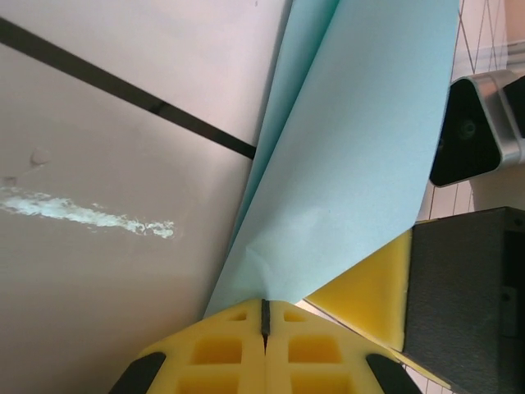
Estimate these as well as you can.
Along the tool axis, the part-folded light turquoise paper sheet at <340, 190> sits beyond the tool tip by 1.2 centimeters.
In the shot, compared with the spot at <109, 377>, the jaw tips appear higher.
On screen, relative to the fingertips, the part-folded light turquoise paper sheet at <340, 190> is higher.
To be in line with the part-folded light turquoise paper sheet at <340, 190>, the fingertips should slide 2.0 centimeters right.
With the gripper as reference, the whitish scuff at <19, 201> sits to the left.
